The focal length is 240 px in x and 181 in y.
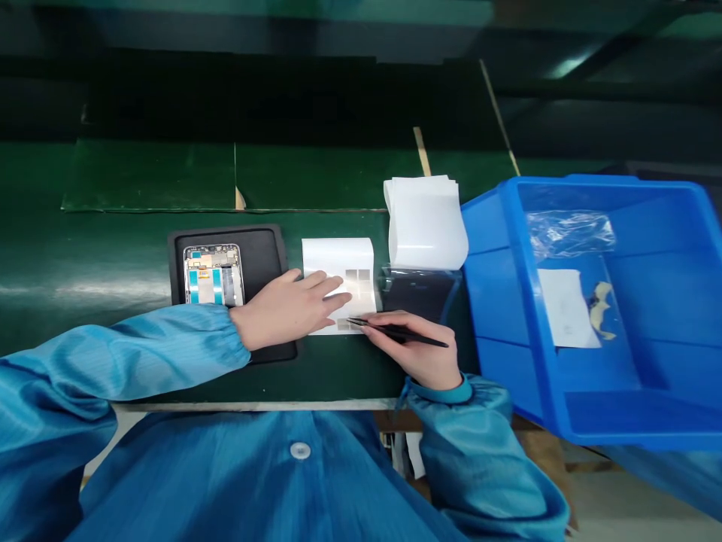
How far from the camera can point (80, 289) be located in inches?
8.46

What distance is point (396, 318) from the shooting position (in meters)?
0.316

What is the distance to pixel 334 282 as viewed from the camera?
1.004 feet

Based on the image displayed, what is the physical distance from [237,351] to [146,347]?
79 millimetres

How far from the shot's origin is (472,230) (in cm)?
40.5

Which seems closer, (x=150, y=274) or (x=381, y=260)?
(x=150, y=274)

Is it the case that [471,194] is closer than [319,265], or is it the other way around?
[319,265]

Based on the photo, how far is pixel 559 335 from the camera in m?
0.449

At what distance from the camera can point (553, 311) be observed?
459mm

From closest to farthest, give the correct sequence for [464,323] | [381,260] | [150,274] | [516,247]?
[150,274] < [516,247] < [381,260] < [464,323]

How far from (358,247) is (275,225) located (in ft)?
0.416

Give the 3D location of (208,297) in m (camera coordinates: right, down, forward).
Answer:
(-0.194, 0.047, 0.270)

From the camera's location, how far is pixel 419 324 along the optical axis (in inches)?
12.24

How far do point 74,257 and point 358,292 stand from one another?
414mm

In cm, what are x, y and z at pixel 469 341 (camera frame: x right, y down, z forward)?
(14.4, 13.3, 42.6)

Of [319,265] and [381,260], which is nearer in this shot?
[319,265]

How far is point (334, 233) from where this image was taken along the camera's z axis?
372mm

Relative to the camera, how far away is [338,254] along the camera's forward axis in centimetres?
35.4

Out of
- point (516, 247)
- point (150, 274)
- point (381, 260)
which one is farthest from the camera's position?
point (381, 260)

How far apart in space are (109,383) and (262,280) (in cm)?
20.4

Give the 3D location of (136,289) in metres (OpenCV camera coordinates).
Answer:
(-0.294, 0.035, 0.244)

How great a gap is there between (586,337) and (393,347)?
0.293m

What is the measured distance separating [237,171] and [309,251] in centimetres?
20.1
